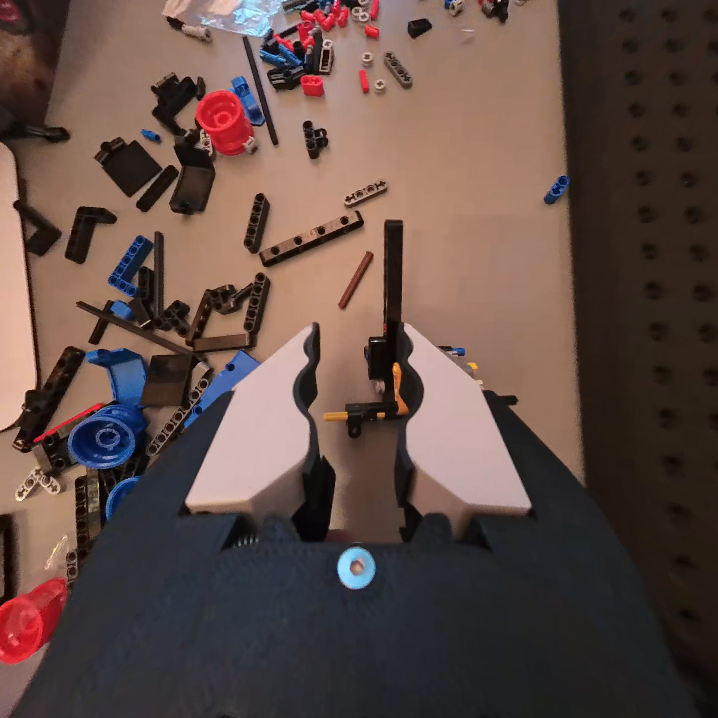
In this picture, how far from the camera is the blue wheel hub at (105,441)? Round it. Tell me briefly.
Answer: Looks like 17 cm.
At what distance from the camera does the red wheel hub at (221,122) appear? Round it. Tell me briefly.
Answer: 20 cm, roughly.
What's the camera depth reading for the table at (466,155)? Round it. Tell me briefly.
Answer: I'd estimate 20 cm.
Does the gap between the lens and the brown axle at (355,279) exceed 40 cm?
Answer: No.
